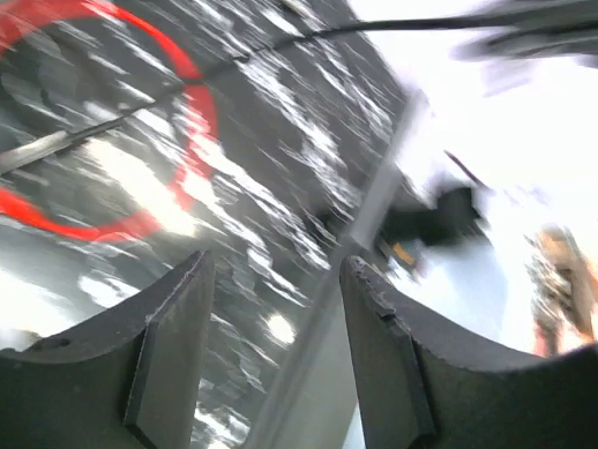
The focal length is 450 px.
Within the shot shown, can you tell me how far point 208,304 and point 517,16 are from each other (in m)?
0.164

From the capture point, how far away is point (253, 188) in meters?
0.486

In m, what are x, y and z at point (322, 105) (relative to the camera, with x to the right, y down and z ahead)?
(0.031, -0.159, 0.597)

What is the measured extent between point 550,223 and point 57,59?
0.521 meters

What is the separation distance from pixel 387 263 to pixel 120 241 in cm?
39.3

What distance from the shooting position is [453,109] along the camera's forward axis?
84.6 cm

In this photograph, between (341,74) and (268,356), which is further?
(341,74)

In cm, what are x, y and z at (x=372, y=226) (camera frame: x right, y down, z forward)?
(10.3, 0.3, 64.2)

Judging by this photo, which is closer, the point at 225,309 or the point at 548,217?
the point at 225,309

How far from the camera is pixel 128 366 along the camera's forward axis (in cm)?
7.0

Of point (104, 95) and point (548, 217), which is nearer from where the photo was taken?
point (104, 95)

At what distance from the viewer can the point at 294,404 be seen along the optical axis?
0.487 m

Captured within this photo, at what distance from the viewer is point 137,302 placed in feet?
0.321

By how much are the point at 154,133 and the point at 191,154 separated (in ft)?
0.137

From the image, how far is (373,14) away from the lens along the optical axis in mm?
731

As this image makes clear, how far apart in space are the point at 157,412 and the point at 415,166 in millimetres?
718

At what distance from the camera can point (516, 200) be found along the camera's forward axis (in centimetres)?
53.2

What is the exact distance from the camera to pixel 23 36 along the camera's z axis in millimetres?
333

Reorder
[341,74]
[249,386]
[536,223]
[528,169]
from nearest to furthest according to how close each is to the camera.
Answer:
[249,386] < [536,223] < [341,74] < [528,169]

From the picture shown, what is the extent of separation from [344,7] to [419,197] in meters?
0.318

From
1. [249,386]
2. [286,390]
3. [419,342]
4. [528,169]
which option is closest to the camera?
[419,342]

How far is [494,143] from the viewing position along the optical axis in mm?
865

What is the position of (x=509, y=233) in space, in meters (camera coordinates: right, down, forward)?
(0.247, 0.011, 0.536)
